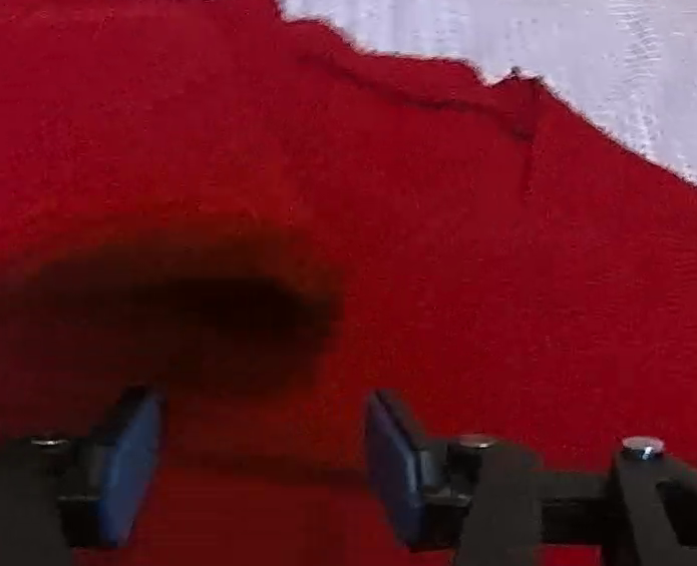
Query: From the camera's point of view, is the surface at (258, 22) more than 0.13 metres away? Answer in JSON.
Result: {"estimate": true}
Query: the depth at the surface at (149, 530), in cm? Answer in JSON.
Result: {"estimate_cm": 15.9}
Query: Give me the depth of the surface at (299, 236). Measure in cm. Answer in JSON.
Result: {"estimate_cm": 16.8}
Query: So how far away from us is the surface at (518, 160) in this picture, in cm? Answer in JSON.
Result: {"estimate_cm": 32.7}
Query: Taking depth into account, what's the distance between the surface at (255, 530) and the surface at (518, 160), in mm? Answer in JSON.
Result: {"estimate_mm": 216}
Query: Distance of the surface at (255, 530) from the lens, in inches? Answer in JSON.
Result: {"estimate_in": 6.7}
